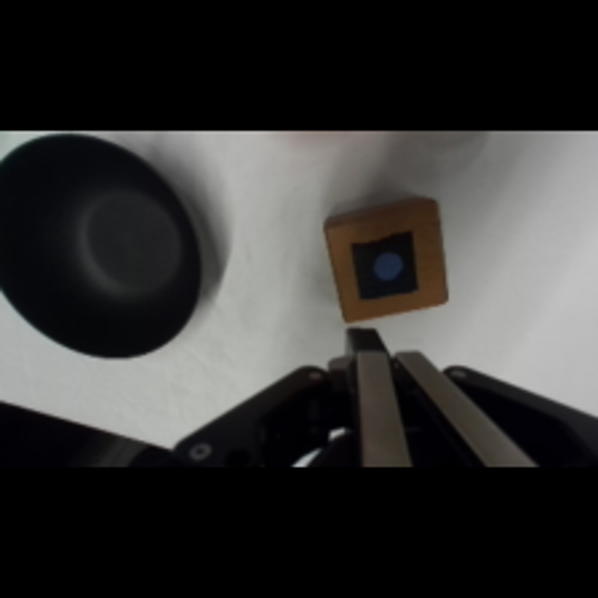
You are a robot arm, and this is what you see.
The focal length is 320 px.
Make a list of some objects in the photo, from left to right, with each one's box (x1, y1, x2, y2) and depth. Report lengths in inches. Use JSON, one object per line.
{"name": "black bowl", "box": [0, 136, 200, 358], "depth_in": 11.9}
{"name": "wooden block", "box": [326, 198, 448, 323], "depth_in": 9.6}

